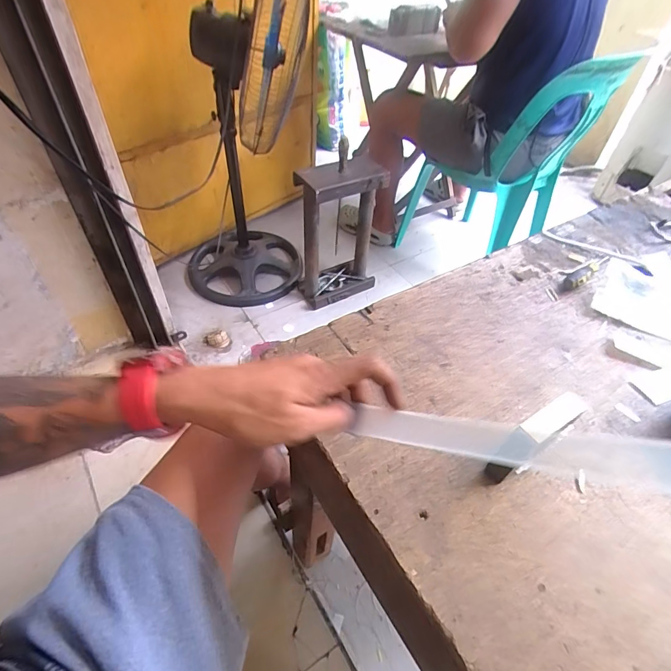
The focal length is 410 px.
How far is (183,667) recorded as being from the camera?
1.216 ft

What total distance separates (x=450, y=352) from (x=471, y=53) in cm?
92.8

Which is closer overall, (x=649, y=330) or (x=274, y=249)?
(x=649, y=330)

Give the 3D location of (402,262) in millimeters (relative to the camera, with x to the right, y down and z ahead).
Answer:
(275, -302, 1678)

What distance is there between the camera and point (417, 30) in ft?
4.264

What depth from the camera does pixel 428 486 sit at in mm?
359

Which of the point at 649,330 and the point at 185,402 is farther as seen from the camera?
the point at 649,330

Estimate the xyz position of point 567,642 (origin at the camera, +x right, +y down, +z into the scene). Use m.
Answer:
(0.164, 0.217, 0.288)

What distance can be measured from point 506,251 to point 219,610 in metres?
0.583

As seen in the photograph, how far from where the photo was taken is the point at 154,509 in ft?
1.437

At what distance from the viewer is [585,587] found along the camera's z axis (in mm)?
311

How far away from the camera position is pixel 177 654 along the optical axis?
37.5 cm

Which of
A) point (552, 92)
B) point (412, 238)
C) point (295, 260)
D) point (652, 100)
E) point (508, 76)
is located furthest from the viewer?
point (652, 100)

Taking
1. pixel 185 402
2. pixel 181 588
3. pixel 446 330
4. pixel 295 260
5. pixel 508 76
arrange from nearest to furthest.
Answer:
pixel 185 402, pixel 181 588, pixel 446 330, pixel 508 76, pixel 295 260

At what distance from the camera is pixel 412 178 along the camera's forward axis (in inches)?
79.82

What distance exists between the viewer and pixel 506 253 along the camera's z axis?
598mm

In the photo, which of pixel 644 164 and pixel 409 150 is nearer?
pixel 409 150

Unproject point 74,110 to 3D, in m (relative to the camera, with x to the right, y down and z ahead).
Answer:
(-0.462, -0.398, 0.721)

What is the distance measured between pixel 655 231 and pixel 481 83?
0.767m

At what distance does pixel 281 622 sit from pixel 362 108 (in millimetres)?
2349

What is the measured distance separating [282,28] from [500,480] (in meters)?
0.976

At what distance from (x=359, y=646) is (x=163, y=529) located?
23.73 inches

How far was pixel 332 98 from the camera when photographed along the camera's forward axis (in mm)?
2043
